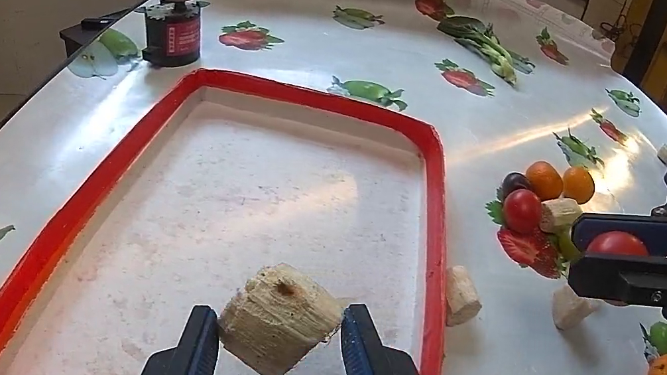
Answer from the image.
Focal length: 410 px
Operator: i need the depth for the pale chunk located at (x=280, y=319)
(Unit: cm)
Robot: 11 cm.
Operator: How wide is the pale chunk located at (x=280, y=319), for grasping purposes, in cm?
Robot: 3 cm.
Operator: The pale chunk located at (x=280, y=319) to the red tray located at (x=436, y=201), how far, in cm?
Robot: 18 cm.
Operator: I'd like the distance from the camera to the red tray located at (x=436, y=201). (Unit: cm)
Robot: 25 cm.
